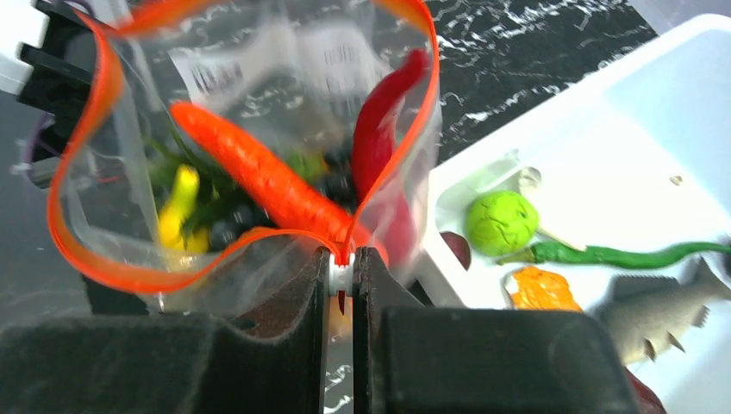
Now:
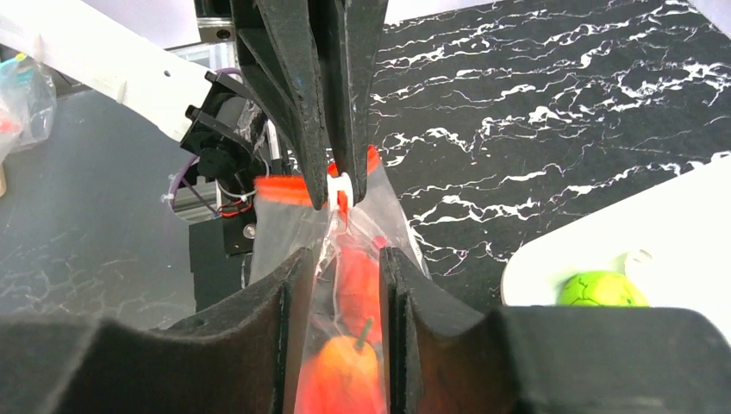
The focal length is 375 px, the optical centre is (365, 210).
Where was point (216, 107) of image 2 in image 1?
[62, 46]
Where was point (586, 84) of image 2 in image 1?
[476, 11]
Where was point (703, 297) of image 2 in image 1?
[580, 203]
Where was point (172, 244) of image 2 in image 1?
[40, 223]
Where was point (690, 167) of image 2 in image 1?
[565, 88]
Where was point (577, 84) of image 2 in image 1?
[469, 11]
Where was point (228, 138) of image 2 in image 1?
[86, 84]
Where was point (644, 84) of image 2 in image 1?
[526, 9]
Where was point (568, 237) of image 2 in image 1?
[468, 161]
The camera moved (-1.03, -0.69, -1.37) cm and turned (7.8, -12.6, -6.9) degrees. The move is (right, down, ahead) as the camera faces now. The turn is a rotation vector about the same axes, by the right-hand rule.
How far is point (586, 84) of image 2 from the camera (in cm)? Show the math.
Same point in image 1: (476, 11)
Lens distortion: small
Corrected for the turn = (476, 11) rotated by (-7.8, 12.6, 6.9) degrees = (585, 76)
Shift in y = 76 - 84 = -8 px, too small to triangulate
Depth ≈ 54.0 cm
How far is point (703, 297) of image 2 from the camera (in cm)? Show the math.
Same point in image 1: (580, 203)
Lens distortion: small
Corrected for the turn = (580, 203) rotated by (-7.8, 12.6, 6.9) degrees = (707, 294)
Shift in x = 707 - 703 = 4 px, too small to triangulate
Depth ≈ 38.2 cm
